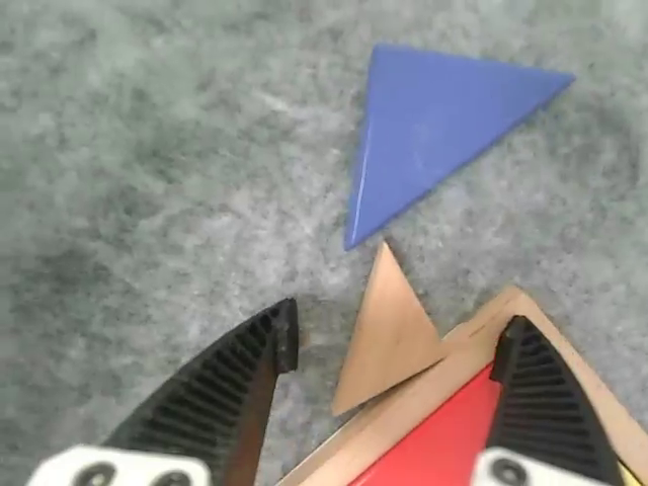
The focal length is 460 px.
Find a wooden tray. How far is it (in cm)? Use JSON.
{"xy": [461, 354], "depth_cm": 11.6}
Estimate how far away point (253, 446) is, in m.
0.093
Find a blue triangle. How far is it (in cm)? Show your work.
Pixel: (435, 116)
Opposite edges: (373, 48), (461, 166)
Size in the image = √((461 − 373)² + (166 − 48)²) = 147 px
Actual size ≈ 3.2 cm
Distance = focal length × actual size ÷ size in the image = 460 × 3.2 ÷ 147 = 10.0 cm
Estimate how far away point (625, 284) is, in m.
0.120
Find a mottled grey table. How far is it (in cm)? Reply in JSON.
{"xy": [132, 152], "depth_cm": 10.6}
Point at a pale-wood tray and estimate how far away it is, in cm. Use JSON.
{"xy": [385, 425], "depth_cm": 11.6}
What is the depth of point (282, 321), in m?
0.110
